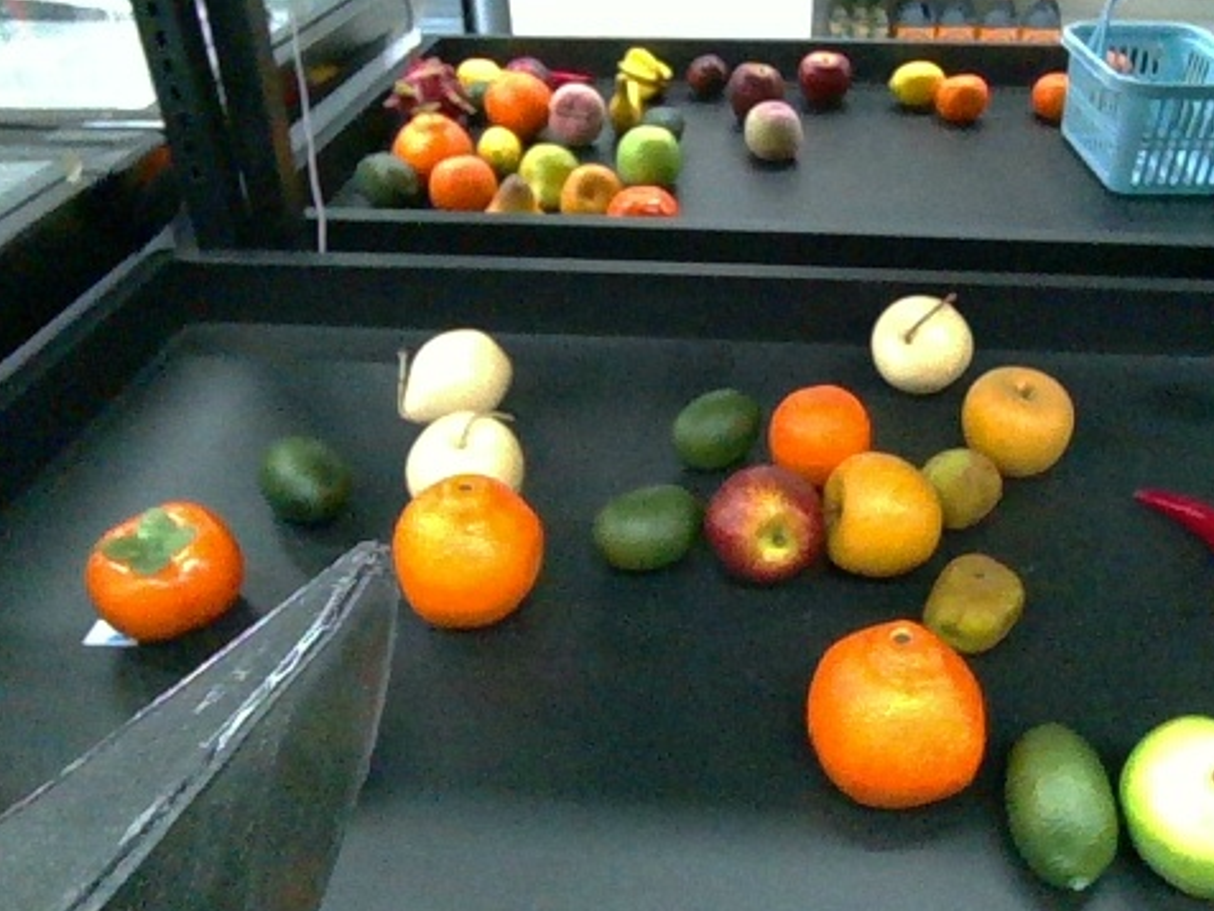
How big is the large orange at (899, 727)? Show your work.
True span ≈ 9.3 cm
Opposite edges: (866, 627), (924, 802)
Span in the image = √((924 − 866)² + (802 − 627)²) = 184 px
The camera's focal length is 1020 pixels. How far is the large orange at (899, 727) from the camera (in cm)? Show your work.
Distance = focal length × true span / span in the image = 1020 × 9.3 / 184 = 51.6 cm
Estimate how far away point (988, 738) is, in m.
0.594
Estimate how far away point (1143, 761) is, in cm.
51.7
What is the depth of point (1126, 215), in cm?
121.8
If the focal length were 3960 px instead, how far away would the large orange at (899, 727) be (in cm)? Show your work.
Distance = focal length × true span / span in the image = 3960 × 9.3 / 184 = 200.2 cm
